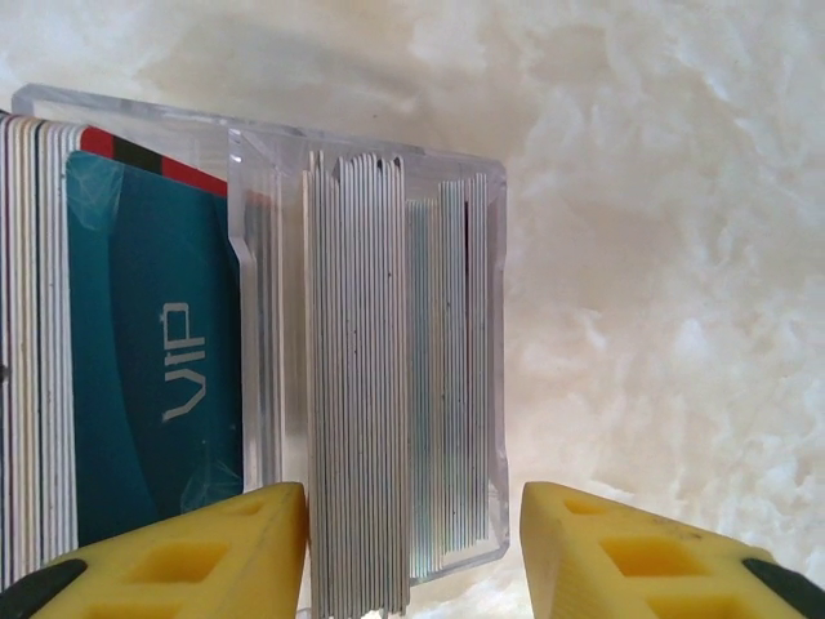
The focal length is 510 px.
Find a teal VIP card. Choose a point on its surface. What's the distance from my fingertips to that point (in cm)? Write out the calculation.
Where the fingertips would meet: at (416, 506), depth ≈ 9.3 cm
Teal VIP card: at (152, 267), depth ≈ 8.4 cm
Forward = object depth − fingertip depth = 8.4 − 9.3 = -0.9 cm
Right of the fingertips ≈ -4.4 cm
Down from the fingertips ≈ -4.3 cm
Total distance = √(forward² + right² + down²) = √((-0.9)² + (-4.4)² + (-4.3)²) = 6.2 cm
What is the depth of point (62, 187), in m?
0.07
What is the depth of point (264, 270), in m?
0.10
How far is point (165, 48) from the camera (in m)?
0.15
